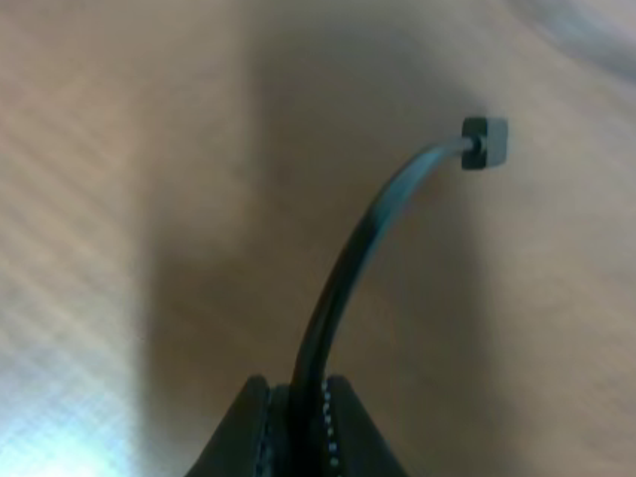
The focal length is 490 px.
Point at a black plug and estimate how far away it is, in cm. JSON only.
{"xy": [484, 128], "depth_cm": 19.2}
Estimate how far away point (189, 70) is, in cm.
16.7
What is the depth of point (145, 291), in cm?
15.1
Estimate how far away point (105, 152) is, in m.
0.155
